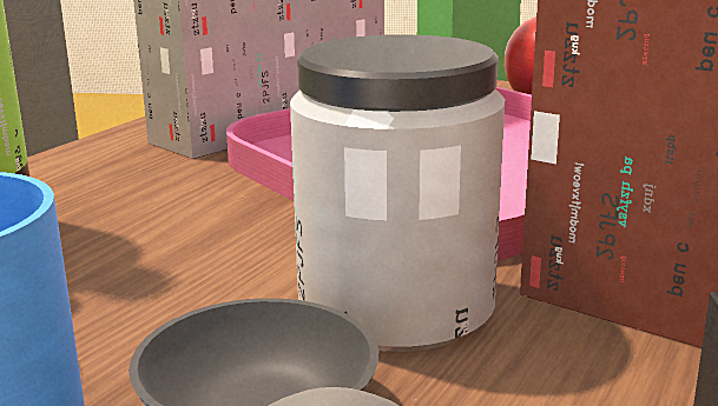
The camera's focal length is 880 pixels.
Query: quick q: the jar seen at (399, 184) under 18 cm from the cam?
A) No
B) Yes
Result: A
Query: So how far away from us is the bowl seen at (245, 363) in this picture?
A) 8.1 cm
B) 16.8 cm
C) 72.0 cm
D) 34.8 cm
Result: D
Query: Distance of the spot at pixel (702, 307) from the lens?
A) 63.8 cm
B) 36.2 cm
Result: B
